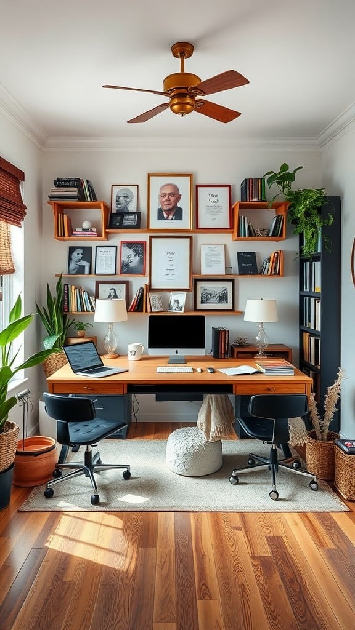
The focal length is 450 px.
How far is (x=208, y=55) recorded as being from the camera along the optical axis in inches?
104

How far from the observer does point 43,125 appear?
383 centimetres

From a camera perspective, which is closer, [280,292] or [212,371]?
[212,371]

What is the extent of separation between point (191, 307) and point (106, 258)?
937 millimetres

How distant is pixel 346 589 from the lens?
200 centimetres

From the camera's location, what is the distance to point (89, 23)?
230cm

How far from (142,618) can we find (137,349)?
224 cm

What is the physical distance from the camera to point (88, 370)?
11.1ft

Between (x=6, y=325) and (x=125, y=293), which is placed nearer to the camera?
(x=6, y=325)

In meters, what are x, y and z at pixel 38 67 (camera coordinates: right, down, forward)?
(-0.86, -1.54, 2.79)

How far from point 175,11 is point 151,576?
2.70 m

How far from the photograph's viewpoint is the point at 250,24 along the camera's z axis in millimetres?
2305

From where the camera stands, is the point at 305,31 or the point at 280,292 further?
the point at 280,292

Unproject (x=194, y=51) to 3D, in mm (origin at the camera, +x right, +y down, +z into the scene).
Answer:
(98, -1518, 2594)

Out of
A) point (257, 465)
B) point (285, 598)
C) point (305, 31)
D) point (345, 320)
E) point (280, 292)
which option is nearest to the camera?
point (285, 598)

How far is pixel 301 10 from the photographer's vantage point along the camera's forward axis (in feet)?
7.20

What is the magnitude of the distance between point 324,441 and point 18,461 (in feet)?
6.83

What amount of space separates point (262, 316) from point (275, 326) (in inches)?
22.9

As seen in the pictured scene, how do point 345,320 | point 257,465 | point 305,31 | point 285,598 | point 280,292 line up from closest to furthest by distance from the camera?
1. point 285,598
2. point 305,31
3. point 257,465
4. point 345,320
5. point 280,292

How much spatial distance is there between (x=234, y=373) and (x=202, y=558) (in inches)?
53.2

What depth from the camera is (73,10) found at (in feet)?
7.18

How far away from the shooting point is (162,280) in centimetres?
428

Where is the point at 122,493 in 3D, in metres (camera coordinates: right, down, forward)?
(-0.35, 1.16, 2.92)
